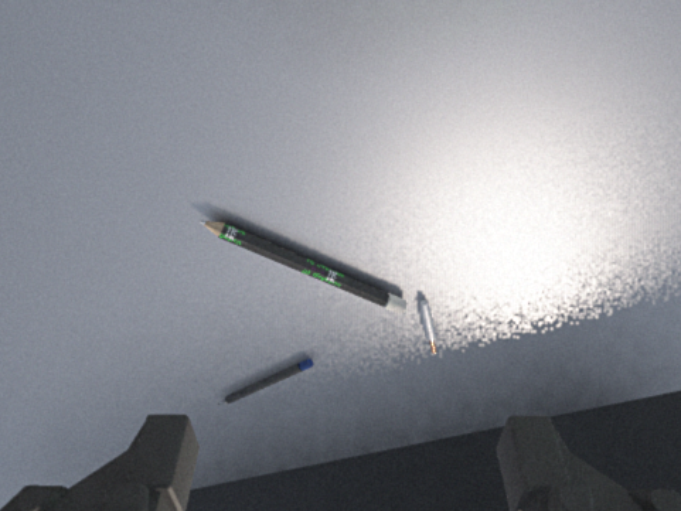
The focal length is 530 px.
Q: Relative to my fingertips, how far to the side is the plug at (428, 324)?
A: Right: 5.8 cm
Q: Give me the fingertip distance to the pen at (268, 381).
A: 33.3 cm
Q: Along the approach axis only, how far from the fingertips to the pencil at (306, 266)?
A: 19.7 cm
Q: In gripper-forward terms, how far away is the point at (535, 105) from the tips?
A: 20.3 cm
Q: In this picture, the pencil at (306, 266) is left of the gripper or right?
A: Left
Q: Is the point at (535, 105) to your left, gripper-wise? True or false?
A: False
